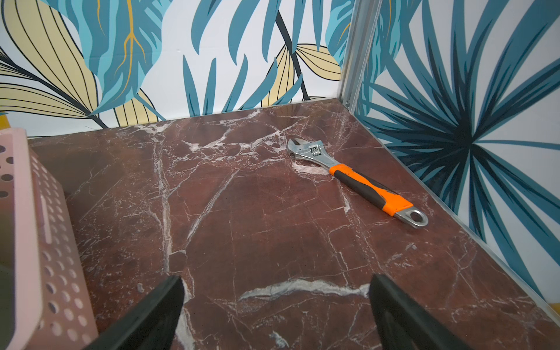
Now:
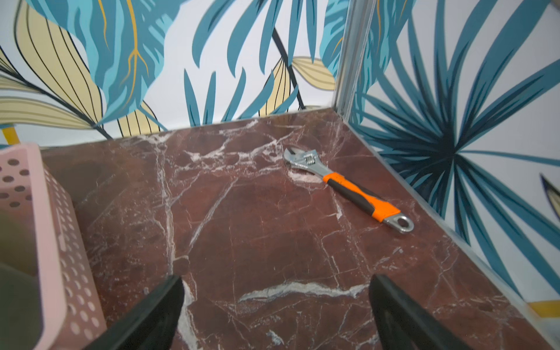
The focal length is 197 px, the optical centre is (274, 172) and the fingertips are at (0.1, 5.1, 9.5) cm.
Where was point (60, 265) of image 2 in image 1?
[41, 258]
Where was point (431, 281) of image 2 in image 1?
[448, 279]
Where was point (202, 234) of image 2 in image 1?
[201, 227]
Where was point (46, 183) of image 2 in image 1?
[31, 170]
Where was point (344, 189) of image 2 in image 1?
[352, 181]
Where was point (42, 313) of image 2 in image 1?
[15, 311]
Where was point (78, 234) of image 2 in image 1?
[68, 226]
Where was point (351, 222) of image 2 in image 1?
[360, 216]
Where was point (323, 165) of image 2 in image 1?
[329, 156]
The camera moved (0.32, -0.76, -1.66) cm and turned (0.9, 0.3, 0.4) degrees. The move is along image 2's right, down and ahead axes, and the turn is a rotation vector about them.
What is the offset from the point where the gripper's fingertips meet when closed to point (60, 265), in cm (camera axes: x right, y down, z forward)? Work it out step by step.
Match in image 1: (41, 258)
Lens distortion: small
With the camera's turn undone = (41, 258) rotated by (-0.9, -0.3, -0.4) degrees = (37, 264)
Shift in x = 37 − 60 = -23 px
Pixels from centre = 37 − 274 = -237 px
Depth = (focal length × move right − pixels from centre × move ahead) / shift = (197 × 0.32 − (-237) × (-1.66)) / (-23) = (63.04 − 393.42) / (-23) = -330.38 / (-23) = 14.4 cm
Right of the camera ≈ -15.7 cm
Down from the camera ≈ 6.3 cm
From the fingertips = (right, down, depth) − fingertips = (-15.7, 6.3, 14.4) − (0.1, 5.1, 9.5) = (-15.8, 1.2, 4.9) cm
Between the fingers? no
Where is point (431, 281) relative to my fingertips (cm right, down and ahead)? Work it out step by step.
Match in image 1: (448, 279)
Lens distortion: small
With the camera's turn undone = (448, 279) rotated by (-0.9, -0.3, -0.4) degrees = (448, 281)
Shift in x = 448 − 431 = 17 px
Pixels from centre = 448 − 274 = 174 px
Depth = (focal length × move right − pixels from centre × move ahead) / shift = (197 × 0.32 − 174 × (-1.66)) / 17 = (63.04 − (-288.84)) / 17 = 351.88 / 17 = 20.7 cm
Right of the camera ≈ 16.5 cm
Down from the camera ≈ 10.7 cm
From the fingertips = (right, down, depth) − fingertips = (16.5, 10.7, 20.7) − (0.1, 5.1, 9.5) = (16.4, 5.6, 11.2) cm
Between the fingers? no
